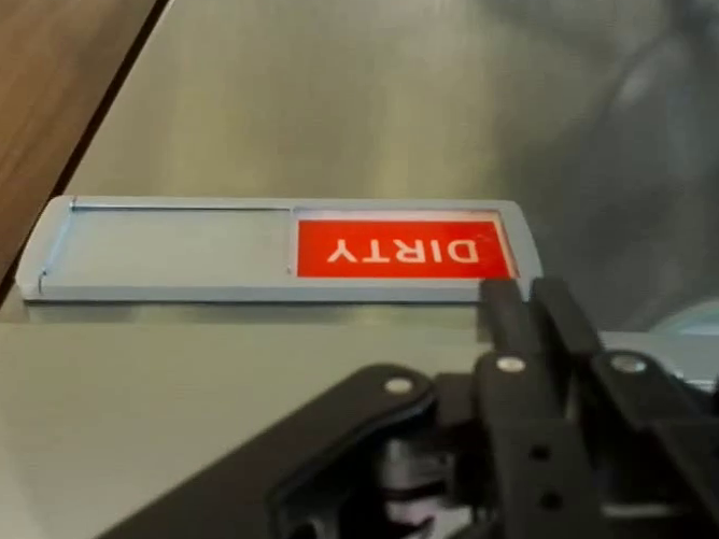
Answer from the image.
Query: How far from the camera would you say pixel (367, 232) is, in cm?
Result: 29.3 centimeters
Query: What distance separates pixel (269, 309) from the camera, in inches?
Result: 10.5 inches
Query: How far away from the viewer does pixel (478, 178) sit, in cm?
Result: 34.0 centimeters
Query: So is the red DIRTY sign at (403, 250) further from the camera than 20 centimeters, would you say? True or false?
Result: True
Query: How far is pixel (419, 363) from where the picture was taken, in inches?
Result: 9.4 inches
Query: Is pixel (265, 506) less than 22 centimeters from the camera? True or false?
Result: True
